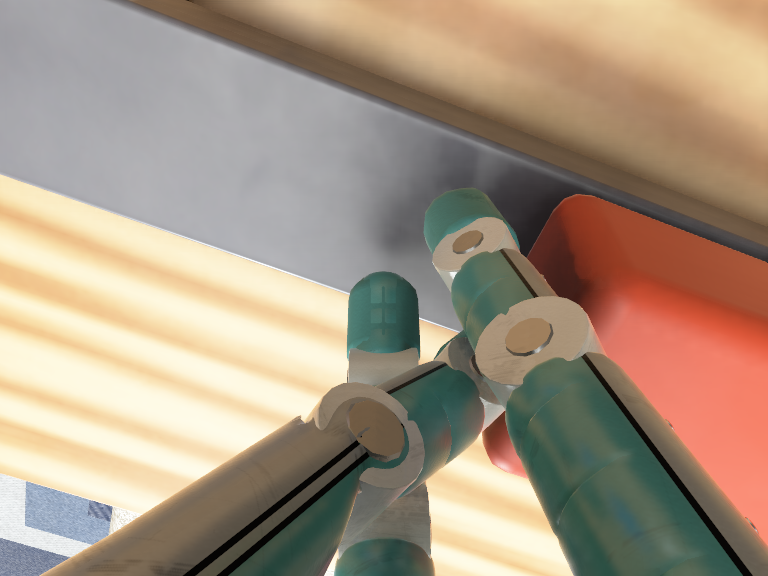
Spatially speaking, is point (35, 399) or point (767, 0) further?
point (35, 399)

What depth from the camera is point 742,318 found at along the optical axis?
11.3cm

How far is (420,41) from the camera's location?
16.2cm

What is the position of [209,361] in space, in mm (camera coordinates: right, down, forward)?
(-69, 29, 231)

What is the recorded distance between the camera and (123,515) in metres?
1.036

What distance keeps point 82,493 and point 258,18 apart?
24.0cm

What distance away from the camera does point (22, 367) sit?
242mm

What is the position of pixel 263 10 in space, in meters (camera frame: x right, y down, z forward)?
(-0.033, -0.077, 0.162)

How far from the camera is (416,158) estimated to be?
15.4 centimetres

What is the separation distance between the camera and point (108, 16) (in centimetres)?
14.2

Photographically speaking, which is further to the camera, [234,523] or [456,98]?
[456,98]

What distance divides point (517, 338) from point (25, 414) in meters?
0.251

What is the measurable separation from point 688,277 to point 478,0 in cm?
9.1

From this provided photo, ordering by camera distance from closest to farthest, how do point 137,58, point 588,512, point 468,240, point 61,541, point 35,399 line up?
point 588,512, point 468,240, point 137,58, point 35,399, point 61,541

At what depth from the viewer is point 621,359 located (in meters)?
0.115

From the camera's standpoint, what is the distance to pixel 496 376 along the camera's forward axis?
0.272 feet

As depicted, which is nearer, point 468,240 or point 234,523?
point 234,523

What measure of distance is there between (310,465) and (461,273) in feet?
0.164

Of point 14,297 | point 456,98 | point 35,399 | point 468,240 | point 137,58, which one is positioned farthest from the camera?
point 35,399

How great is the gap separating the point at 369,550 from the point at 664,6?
0.495 ft

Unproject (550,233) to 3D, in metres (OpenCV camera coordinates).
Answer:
(0.041, -0.013, 0.142)

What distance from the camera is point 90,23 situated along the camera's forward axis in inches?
5.64

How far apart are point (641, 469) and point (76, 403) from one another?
249 millimetres
